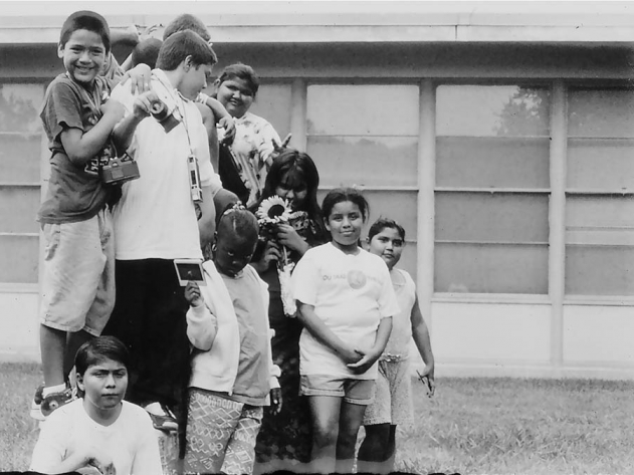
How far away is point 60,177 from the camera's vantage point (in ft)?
20.3

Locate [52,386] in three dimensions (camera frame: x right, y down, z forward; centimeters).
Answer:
(-86, 48, 611)

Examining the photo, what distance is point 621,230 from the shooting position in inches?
645

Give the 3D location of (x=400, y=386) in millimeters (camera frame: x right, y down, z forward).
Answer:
(381, 680, 8566)

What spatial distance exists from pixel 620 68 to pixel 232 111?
25.9ft

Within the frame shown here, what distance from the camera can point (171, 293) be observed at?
258 inches

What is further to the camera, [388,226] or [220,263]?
[388,226]

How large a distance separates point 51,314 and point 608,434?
621 centimetres

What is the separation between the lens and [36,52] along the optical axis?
16.2m

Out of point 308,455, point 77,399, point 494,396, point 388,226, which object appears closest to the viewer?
point 77,399

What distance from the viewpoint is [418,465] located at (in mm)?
9610

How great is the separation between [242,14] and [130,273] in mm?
9179

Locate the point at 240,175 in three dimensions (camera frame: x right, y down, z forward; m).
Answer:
(-0.33, -0.27, 8.17)

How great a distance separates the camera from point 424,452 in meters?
10.4

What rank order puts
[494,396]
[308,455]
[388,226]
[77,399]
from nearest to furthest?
[77,399] → [308,455] → [388,226] → [494,396]

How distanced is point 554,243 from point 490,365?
4.01 feet

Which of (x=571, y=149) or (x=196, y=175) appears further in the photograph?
(x=571, y=149)

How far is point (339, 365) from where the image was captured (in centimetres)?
744

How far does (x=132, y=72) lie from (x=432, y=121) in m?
10.1

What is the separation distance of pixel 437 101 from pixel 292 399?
29.7ft

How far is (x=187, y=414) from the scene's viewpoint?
264 inches

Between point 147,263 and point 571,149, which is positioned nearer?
point 147,263

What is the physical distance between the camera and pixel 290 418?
762cm
